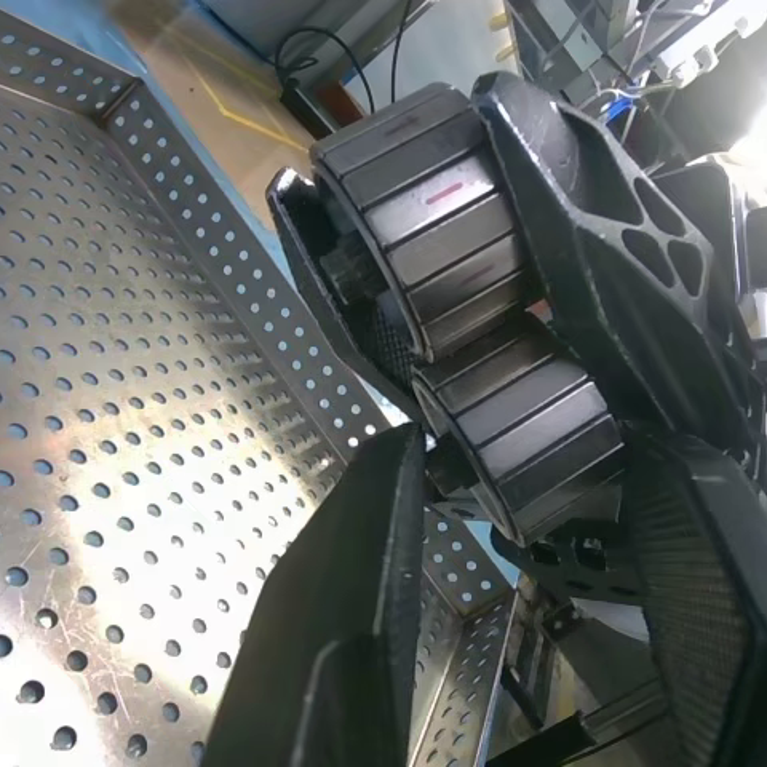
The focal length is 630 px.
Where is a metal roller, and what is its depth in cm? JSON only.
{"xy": [529, 438], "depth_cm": 9.0}
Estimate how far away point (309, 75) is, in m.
0.93
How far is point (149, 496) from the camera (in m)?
0.23
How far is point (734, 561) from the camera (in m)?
0.06
